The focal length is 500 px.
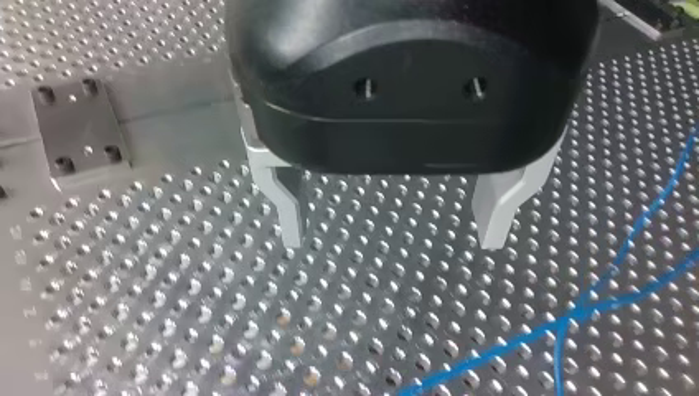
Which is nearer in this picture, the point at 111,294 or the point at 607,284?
the point at 111,294

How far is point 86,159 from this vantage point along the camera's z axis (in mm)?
341

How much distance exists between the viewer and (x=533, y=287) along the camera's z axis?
0.33 metres

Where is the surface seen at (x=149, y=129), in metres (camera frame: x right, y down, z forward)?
(-0.153, -0.063, 0.374)

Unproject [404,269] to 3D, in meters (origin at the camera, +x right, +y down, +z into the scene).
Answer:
(0.032, 0.037, 0.325)

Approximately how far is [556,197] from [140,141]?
314mm

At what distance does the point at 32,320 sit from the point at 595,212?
14.93 inches

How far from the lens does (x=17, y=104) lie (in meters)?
0.37

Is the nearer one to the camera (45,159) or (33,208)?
(33,208)

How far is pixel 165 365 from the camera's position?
26.6 cm

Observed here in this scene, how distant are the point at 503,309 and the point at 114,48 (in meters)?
0.38

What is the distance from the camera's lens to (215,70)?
430 millimetres

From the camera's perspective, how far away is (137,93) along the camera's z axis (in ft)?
1.30

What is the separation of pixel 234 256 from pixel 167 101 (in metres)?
0.16

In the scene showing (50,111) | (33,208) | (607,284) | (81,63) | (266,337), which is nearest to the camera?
(266,337)

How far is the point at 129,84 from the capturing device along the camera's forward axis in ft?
1.32

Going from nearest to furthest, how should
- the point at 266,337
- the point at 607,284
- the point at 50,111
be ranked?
the point at 266,337, the point at 607,284, the point at 50,111

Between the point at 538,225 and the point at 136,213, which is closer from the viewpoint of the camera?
the point at 136,213

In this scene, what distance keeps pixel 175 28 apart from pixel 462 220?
315mm

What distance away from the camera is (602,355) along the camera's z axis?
30.5 centimetres

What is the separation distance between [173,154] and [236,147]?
4.4cm

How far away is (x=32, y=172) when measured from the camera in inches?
13.17

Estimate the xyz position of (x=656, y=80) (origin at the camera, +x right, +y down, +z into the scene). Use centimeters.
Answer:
(31.0, -13.7, 51.6)
